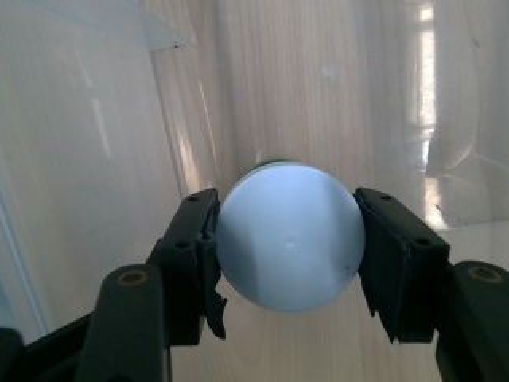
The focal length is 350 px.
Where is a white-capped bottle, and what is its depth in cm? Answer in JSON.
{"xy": [290, 234], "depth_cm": 8.9}
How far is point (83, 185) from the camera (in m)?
0.148
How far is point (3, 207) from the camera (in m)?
0.152
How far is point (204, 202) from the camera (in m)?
0.097
